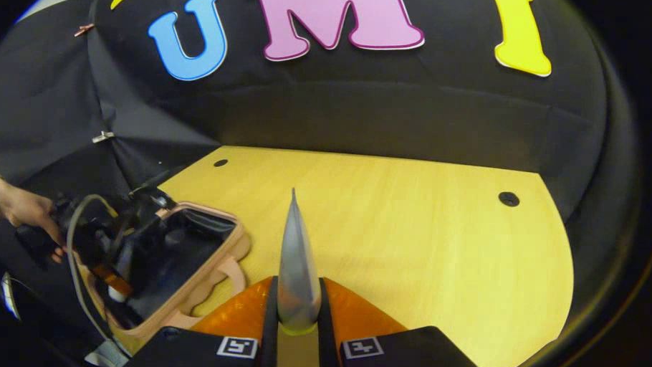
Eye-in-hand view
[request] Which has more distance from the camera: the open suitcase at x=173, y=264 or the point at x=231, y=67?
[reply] The point at x=231, y=67
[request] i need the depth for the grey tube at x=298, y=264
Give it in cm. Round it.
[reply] 9 centimeters
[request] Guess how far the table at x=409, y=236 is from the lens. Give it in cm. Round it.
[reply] 39 centimeters
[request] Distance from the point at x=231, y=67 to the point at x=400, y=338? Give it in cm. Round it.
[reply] 70 centimeters
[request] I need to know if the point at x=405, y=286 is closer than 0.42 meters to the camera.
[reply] Yes
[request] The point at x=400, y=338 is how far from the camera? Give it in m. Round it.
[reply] 0.06 meters
